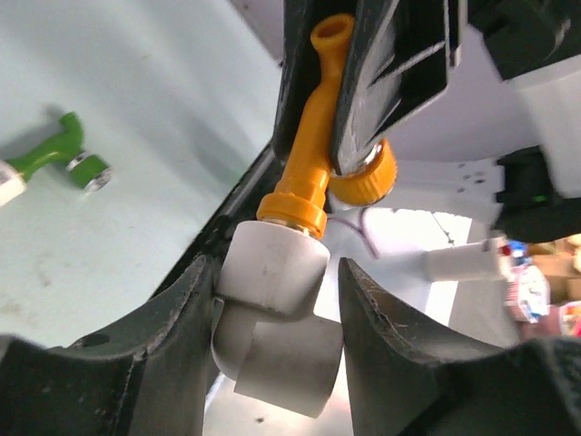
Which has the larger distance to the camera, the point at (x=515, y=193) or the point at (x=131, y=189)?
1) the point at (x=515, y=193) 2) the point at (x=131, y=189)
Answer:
2)
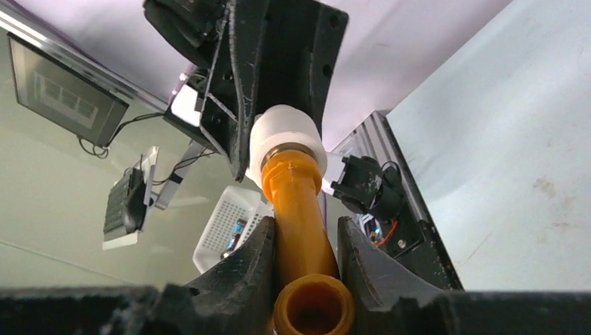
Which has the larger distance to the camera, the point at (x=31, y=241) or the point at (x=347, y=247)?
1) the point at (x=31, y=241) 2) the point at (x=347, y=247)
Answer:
1)
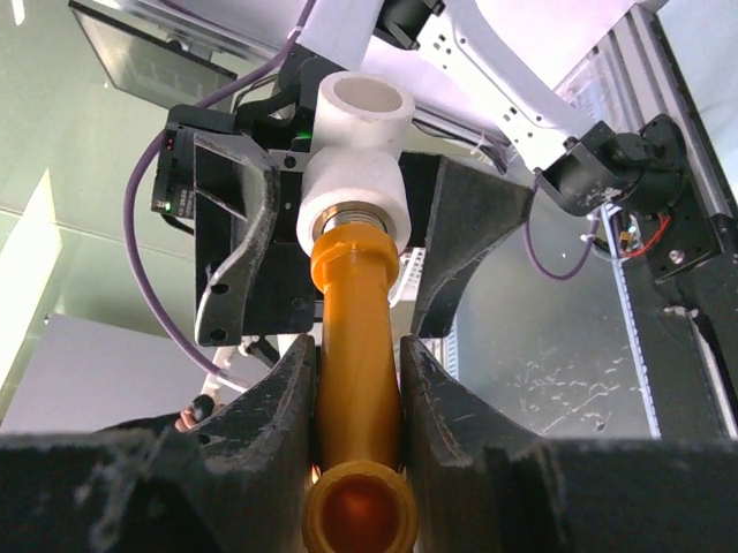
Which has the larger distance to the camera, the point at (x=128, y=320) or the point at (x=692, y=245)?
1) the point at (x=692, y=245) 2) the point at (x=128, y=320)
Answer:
2)
